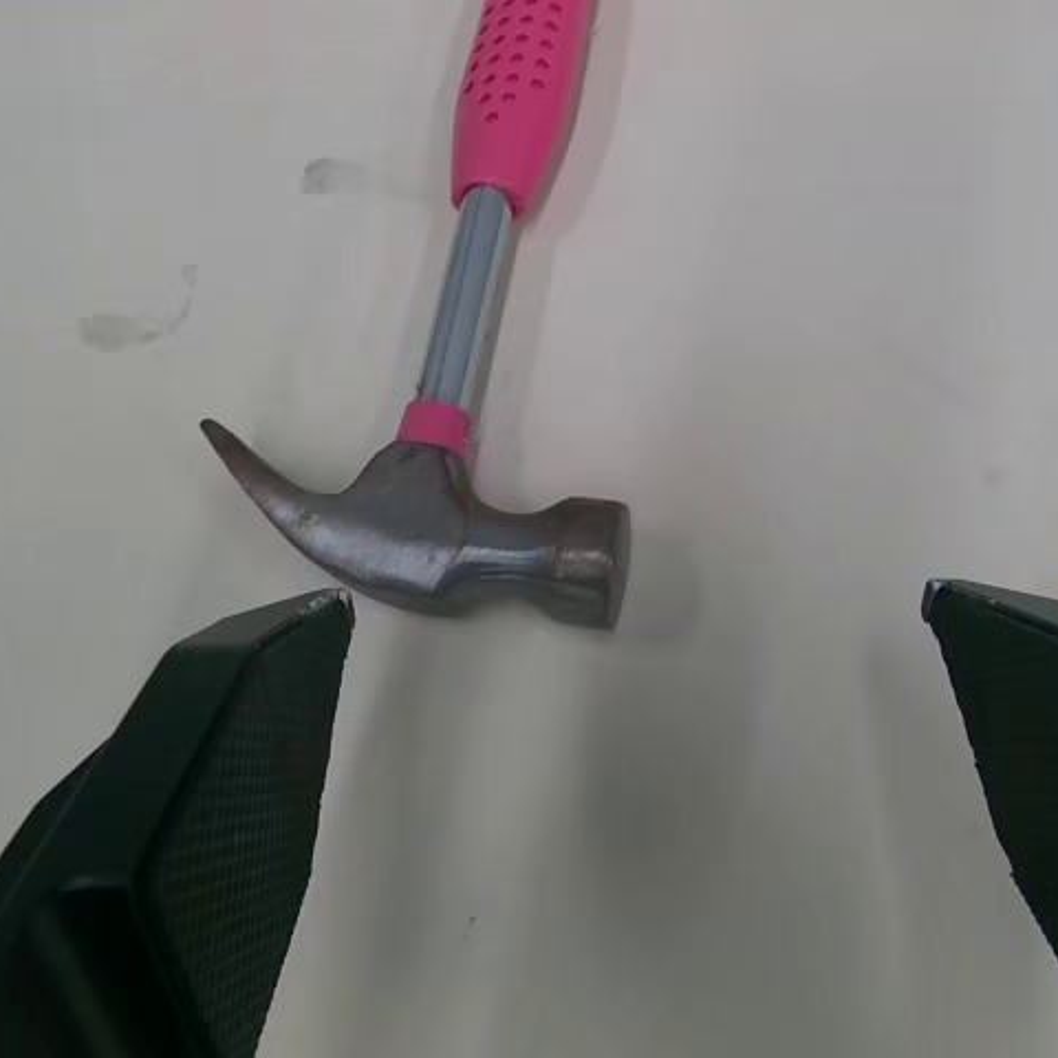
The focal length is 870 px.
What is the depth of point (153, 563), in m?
0.16
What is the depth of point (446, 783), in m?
0.14
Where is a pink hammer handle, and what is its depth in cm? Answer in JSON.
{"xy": [519, 87], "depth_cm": 15.9}
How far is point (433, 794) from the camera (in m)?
0.14
